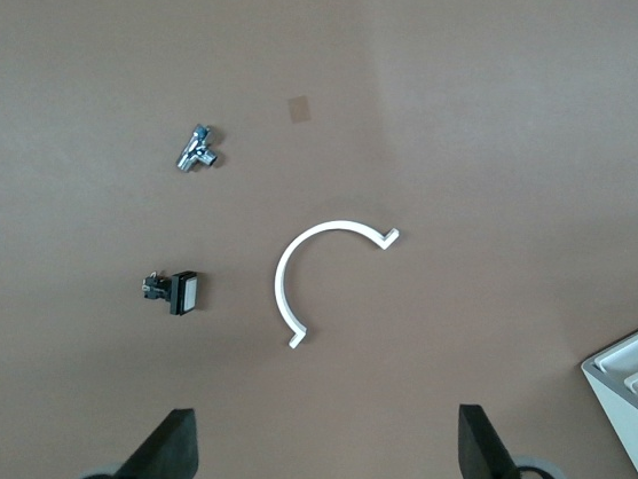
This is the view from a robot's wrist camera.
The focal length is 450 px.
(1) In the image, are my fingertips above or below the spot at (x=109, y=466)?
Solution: The fingertips appear above the spot at (x=109, y=466) in the image.
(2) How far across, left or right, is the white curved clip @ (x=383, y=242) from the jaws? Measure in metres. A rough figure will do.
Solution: Probably 0.04 m to the right.
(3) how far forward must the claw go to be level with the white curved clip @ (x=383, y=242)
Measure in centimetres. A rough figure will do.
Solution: 39 cm or so.
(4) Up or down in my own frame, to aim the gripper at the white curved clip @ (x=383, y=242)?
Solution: Move up.
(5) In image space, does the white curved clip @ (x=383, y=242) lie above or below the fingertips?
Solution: The white curved clip @ (x=383, y=242) appears above the fingertips in the camera image.
